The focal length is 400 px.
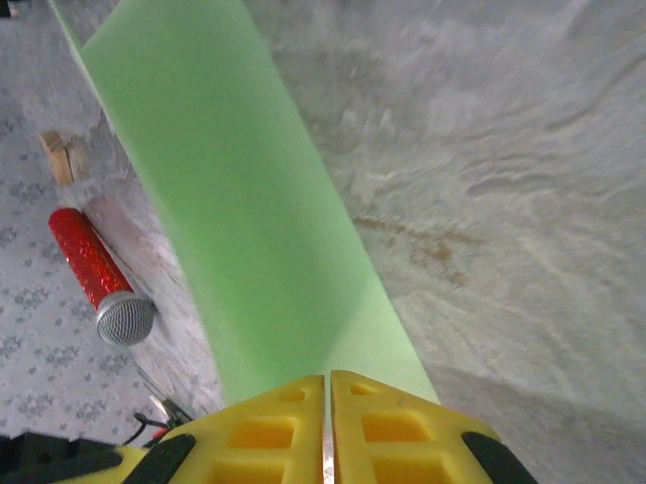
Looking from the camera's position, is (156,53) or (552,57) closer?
(552,57)

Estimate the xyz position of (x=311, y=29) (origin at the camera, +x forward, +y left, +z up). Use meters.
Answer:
(0.096, 0.003, 0.052)

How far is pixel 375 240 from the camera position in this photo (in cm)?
10.8

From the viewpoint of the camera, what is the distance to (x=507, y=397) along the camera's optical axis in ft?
0.313

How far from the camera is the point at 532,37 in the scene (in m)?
0.062

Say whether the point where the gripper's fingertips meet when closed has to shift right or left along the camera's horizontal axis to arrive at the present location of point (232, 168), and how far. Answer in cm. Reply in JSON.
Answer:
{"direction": "left", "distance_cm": 3.5}

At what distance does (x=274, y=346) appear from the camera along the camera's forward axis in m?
0.172

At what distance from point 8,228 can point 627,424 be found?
82.7 centimetres

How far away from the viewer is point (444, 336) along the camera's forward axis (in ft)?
0.338

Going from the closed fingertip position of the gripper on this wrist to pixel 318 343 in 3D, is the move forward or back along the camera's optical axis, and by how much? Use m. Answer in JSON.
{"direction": "forward", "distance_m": 0.050}

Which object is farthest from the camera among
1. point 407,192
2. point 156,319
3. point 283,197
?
point 156,319

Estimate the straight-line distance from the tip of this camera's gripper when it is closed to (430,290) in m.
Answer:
0.036

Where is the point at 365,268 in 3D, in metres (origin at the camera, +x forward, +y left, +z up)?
(0.115, -0.012, -0.008)

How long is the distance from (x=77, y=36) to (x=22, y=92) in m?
0.342

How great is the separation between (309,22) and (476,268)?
0.071 m

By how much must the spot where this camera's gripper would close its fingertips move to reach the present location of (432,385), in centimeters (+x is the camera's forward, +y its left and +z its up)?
(2.2, -3.1, -0.7)

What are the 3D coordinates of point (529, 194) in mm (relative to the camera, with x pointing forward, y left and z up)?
(72, -38, 9)

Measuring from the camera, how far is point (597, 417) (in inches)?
3.14

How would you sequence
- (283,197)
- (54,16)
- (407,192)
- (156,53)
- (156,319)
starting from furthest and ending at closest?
(156,319) > (54,16) > (156,53) > (283,197) > (407,192)

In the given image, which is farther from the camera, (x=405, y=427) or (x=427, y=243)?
(x=427, y=243)

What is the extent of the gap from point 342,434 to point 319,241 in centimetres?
6.7

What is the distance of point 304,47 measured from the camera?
100 mm

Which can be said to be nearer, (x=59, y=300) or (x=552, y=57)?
(x=552, y=57)

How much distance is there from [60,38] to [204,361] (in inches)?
9.97

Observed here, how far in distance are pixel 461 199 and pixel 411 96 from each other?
24 millimetres

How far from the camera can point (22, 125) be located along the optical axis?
24.38 inches

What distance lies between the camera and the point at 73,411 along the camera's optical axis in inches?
27.39
